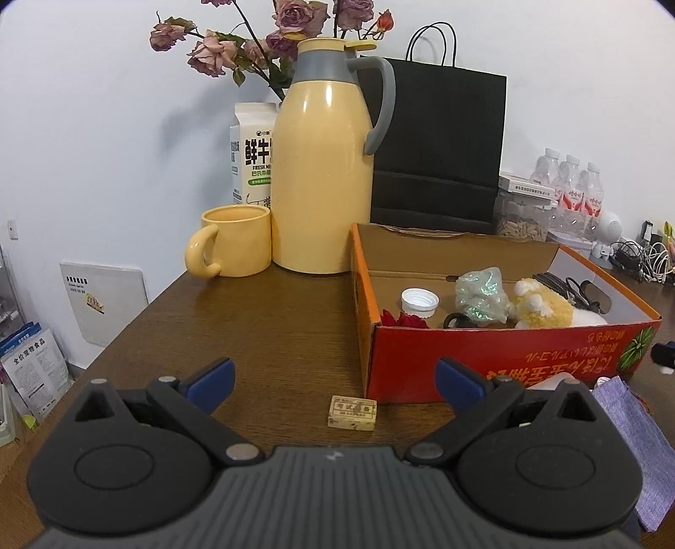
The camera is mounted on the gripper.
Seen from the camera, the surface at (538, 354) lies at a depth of 196 millimeters.
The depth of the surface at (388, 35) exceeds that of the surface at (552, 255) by 71 millimeters.
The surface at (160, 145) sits 608 millimeters from the camera.
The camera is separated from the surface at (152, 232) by 705 millimeters.
